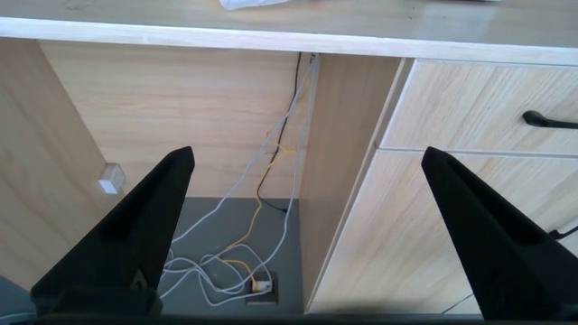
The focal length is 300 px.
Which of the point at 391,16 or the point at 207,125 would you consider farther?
the point at 207,125

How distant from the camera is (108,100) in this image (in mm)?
925

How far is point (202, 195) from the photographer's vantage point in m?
1.283

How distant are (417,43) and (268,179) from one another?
0.939 m

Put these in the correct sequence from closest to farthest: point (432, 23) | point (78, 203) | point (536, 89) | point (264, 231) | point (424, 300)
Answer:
point (432, 23) < point (536, 89) < point (424, 300) < point (78, 203) < point (264, 231)

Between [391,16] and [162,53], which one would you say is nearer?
[391,16]

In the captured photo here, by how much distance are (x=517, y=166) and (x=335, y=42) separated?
380 millimetres

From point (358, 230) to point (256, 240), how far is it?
669mm

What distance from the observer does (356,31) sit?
30.1cm

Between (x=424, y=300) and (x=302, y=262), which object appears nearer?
(x=424, y=300)

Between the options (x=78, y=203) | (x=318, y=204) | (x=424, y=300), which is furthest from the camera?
(x=78, y=203)

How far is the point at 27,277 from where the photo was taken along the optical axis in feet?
2.621

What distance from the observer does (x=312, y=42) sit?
303mm

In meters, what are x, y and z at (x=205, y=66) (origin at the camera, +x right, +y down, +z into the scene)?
(-0.234, -0.297, 0.841)

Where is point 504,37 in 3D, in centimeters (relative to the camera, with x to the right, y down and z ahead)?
(21.8, -13.7, 30.1)

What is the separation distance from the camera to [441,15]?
31.9 cm

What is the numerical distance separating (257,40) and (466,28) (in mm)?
214

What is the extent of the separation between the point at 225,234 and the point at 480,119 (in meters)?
0.984

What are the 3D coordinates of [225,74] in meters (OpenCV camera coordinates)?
(-0.182, -0.279, 0.858)

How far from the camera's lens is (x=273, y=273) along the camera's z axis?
109.9 centimetres

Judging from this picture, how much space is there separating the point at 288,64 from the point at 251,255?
0.698 meters

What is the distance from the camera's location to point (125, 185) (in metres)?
1.231

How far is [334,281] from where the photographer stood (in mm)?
747
